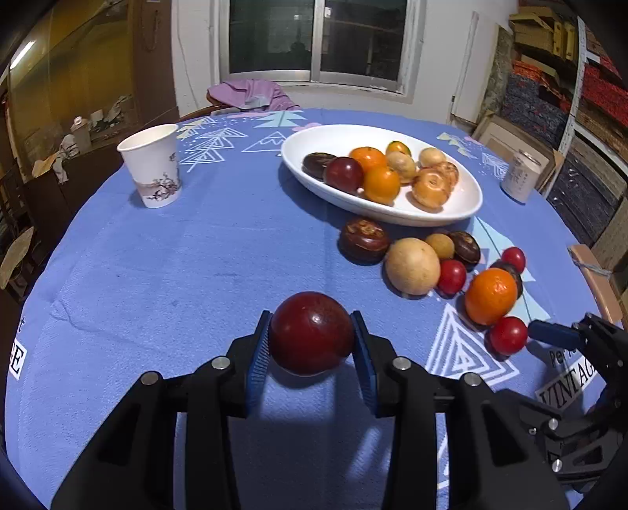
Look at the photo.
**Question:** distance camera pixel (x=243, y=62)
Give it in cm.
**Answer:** About 104.0 cm from the camera.

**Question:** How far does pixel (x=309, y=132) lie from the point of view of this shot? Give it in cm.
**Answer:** About 31.9 cm.

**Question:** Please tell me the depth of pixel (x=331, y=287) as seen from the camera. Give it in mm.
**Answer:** 175 mm from the camera.

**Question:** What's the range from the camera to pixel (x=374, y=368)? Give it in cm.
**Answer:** It's 7.7 cm away.

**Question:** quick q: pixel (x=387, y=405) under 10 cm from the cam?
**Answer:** Yes

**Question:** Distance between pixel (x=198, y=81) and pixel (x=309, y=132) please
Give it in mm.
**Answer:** Just about 1200 mm.

